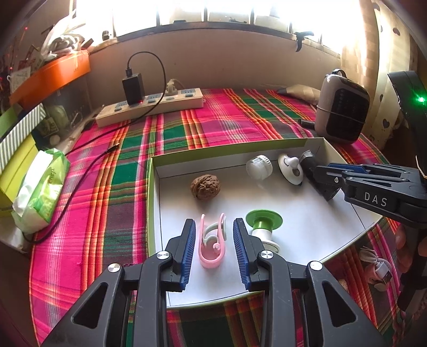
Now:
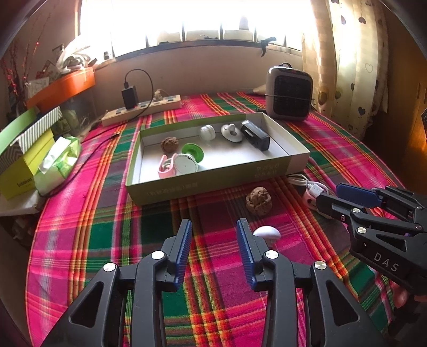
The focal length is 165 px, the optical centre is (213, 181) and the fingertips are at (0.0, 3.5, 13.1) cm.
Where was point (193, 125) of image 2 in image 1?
[237, 152]
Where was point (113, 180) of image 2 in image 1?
[117, 243]
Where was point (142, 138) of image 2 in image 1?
[156, 168]
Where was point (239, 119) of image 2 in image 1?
[296, 145]
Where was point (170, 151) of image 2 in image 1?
[206, 199]
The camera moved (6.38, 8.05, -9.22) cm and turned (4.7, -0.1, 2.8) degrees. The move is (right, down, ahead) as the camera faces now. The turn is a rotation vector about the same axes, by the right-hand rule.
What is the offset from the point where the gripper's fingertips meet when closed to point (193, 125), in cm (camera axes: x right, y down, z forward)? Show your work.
Match in image 1: (237, 152)
Lens distortion: small
Without the rotation = (237, 152) rotated by (-4.7, 0.1, -2.8) degrees = (236, 165)
Parallax in x = 236 - 193 = 43 px
Pixels from centre = 236 - 213 = 23 px
Depth = (focal length * move right - pixels from centre * move ahead) / parallax = (165 * 6.38 - 23 * (-9.22)) / 43 = (1052.7 - (-212.06)) / 43 = 1264.76 / 43 = 29.4 cm
Right of the camera: about -3.6 cm
Down from the camera: about -10.4 cm
Offset = (right, down, depth) - fingertips = (-3.6, -10.4, 29.4) - (0.0, 3.5, 13.1) = (-3.6, -13.9, 16.3) cm
Would the fingertips close on that exact spot? no
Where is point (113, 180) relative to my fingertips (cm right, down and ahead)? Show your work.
Match in image 1: (117, 243)
Lens distortion: too large to triangulate
Depth by eye: about 22.5 cm
Right of the camera: about -15.8 cm
Down from the camera: about -0.2 cm
Offset = (right, down, depth) - fingertips = (-15.8, -0.2, 22.5) - (0.0, 3.5, 13.1) = (-15.8, -3.7, 9.4) cm
Would the fingertips close on that exact spot? no
